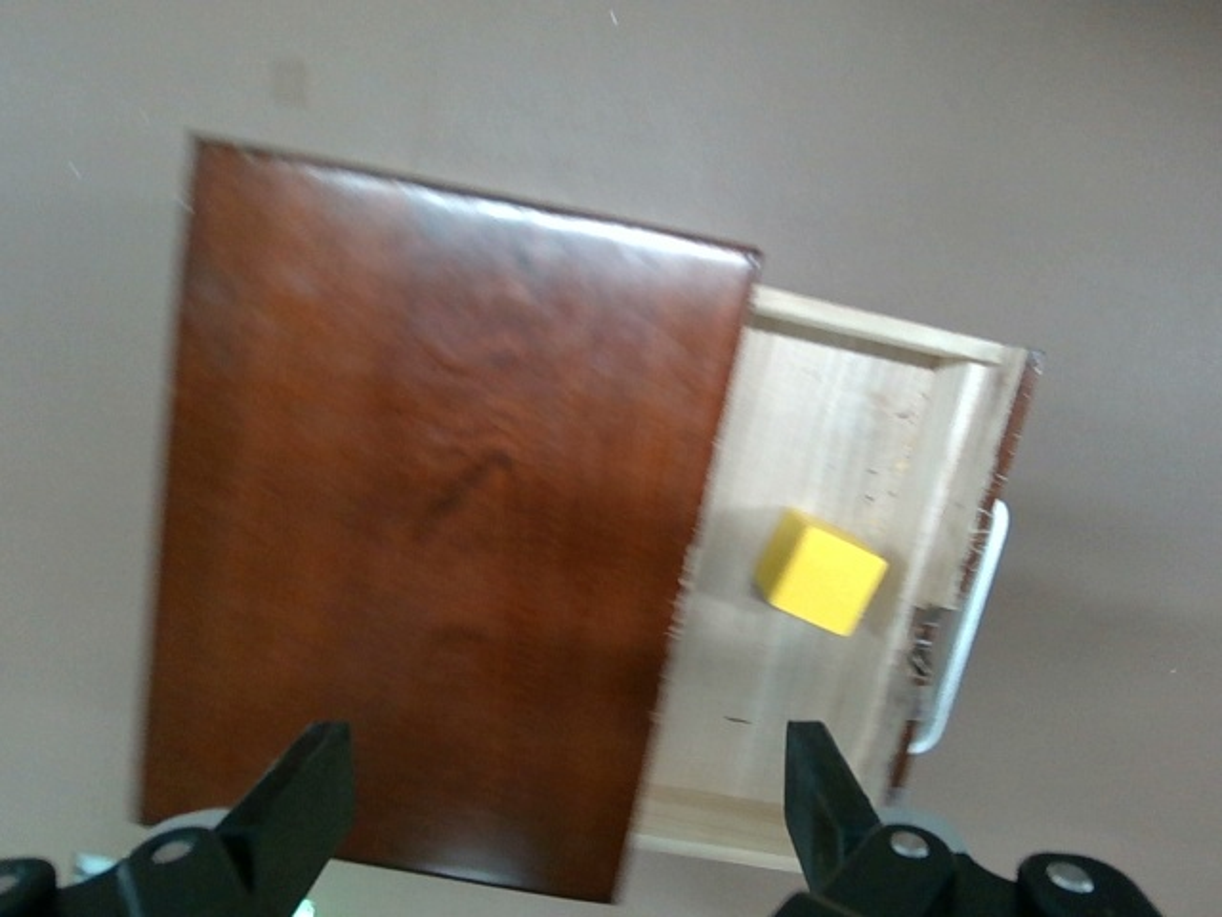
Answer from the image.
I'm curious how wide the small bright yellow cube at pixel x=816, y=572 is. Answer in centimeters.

6.5 centimeters.

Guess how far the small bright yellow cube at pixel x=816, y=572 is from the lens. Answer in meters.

0.401 meters.

